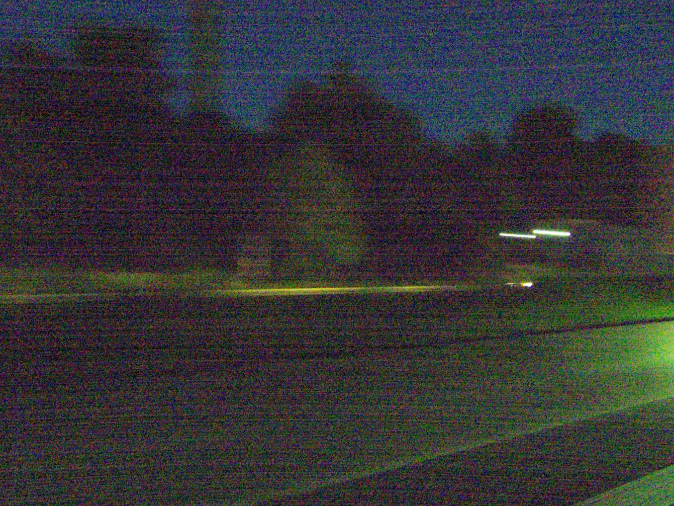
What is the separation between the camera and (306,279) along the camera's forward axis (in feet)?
94.0

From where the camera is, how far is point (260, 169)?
33738 mm

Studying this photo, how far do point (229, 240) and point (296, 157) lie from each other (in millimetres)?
6668

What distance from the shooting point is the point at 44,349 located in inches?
131

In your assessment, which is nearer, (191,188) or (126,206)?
(126,206)

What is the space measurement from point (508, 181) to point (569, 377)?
143 feet

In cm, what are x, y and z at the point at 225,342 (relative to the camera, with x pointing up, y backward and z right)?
(-59, -336, -77)

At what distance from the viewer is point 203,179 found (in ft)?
95.4

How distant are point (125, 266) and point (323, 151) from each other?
41.6 feet

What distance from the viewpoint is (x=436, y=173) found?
4148cm

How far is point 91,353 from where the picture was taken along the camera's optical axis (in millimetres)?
3059

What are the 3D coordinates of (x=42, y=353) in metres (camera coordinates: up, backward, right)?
(-0.63, -3.07, -1.91)

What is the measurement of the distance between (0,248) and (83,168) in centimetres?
742

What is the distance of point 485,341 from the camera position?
4.57m

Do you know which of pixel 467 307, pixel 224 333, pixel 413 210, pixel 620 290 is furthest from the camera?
pixel 413 210

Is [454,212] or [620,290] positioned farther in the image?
[454,212]

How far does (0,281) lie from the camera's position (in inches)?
790

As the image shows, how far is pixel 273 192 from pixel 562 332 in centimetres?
2383

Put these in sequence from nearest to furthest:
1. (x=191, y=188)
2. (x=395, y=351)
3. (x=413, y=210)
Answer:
(x=395, y=351) → (x=191, y=188) → (x=413, y=210)

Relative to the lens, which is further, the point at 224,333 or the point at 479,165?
the point at 479,165

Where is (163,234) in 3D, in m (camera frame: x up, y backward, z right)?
(0.95, -24.95, -8.95)

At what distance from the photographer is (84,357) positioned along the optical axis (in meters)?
2.98

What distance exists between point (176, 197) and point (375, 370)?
27220 mm
